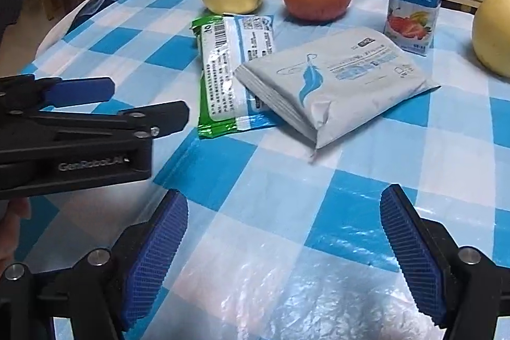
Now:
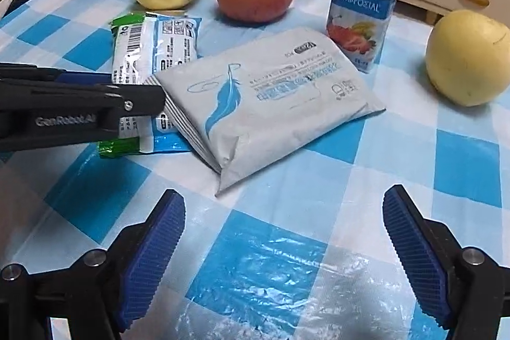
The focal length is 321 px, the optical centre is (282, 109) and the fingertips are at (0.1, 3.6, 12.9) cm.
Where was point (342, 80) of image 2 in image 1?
[402, 64]
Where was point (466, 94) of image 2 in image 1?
out of view
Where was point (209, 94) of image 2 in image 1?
[296, 75]
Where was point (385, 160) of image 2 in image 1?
[452, 123]
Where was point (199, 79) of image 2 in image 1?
[284, 65]
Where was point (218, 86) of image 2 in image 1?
[302, 70]
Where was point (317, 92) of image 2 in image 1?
[384, 73]
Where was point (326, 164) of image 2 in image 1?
[405, 128]
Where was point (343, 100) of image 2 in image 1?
[406, 78]
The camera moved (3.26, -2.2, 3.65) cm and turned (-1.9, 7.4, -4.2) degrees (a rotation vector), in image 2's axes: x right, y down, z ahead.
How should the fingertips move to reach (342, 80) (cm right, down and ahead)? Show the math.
In image 1: (402, 64)
Lens distortion: too large to triangulate
Depth ≈ 22.9 cm
Right of the camera = (x − centre x) × depth / focal length = (342 − 282) × 22.9 / 321 = 4.3 cm
Down from the camera = (y − centre y) × depth / focal length = (80 − 109) × 22.9 / 321 = -2.1 cm
Offset = (right, down, depth) − fingertips = (4.3, -2.1, 22.9) − (0.1, 3.6, 12.9) = (4.2, -5.7, 10.0) cm
Between the fingers? no
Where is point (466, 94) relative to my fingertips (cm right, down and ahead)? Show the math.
In image 1: out of view, so can't triangulate
Depth ≈ 22.0 cm
Right of the camera ≈ 14.3 cm
Down from the camera ≈ -1.1 cm
Offset = (right, down, depth) − fingertips = (14.3, -1.1, 22.0) − (0.1, 3.6, 12.9) = (14.2, -4.7, 9.1) cm
Between the fingers? no
